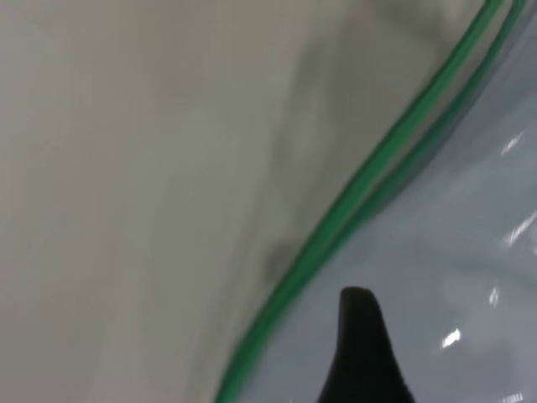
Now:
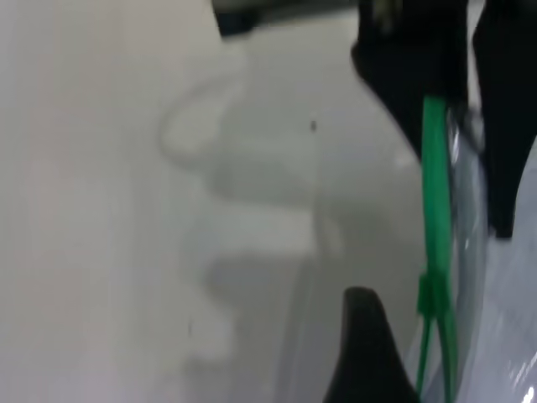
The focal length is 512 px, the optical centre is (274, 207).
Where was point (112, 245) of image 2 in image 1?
[241, 205]
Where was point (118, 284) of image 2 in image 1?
[240, 242]
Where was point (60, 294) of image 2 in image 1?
[187, 240]
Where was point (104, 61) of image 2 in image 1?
[266, 30]
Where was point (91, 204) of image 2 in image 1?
[230, 163]
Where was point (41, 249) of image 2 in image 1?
[177, 196]
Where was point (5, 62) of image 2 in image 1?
[176, 17]
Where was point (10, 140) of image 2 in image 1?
[168, 90]
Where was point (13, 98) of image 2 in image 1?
[177, 52]
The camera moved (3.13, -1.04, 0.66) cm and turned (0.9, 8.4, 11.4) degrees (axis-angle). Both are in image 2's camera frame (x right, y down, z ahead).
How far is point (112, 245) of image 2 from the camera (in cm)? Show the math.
In image 1: (241, 205)
Lens distortion: small
With the camera's turn undone = (241, 205) rotated by (-0.9, -8.4, -11.4) degrees = (166, 227)
Parallax in x = 166 - 112 = 54 px
Pixels from centre = 166 - 274 = -108 px
Depth = (focal length * move right - pixels from centre * move ahead) / parallax = (512 * 3.13 - (-108) * 0.66) / 54 = (1602.56 - (-71.28)) / 54 = 1673.84 / 54 = 31.0 cm
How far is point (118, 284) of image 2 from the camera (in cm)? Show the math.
In image 1: (240, 242)
Lens distortion: small
With the camera's turn undone = (240, 242) rotated by (-0.9, -8.4, -11.4) degrees = (172, 265)
Parallax in x = 172 - 118 = 54 px
Pixels from centre = 172 - 274 = -102 px
Depth = (focal length * move right - pixels from centre * move ahead) / parallax = (512 * 3.13 - (-102) * 0.66) / 54 = (1602.56 - (-67.32)) / 54 = 1669.88 / 54 = 30.9 cm
